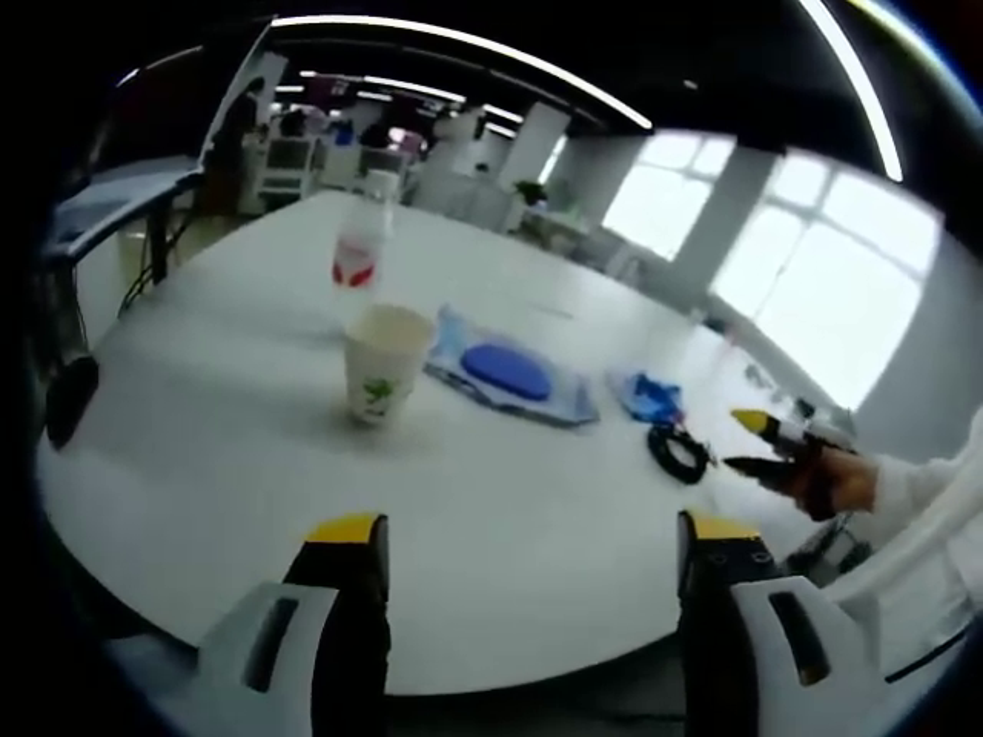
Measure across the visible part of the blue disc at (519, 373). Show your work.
Real span ≈ 10.7 cm
Opposite edges: (465, 351), (550, 387)
Span in pixels = √((550 - 465)² + (387 - 351)²) = 92 px
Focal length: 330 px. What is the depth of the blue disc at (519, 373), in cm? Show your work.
Depth = focal length × real span / span in pixels = 330 × 10.7 / 92 = 38.4 cm
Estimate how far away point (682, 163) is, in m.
2.928
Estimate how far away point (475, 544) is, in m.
0.206
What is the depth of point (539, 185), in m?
3.232
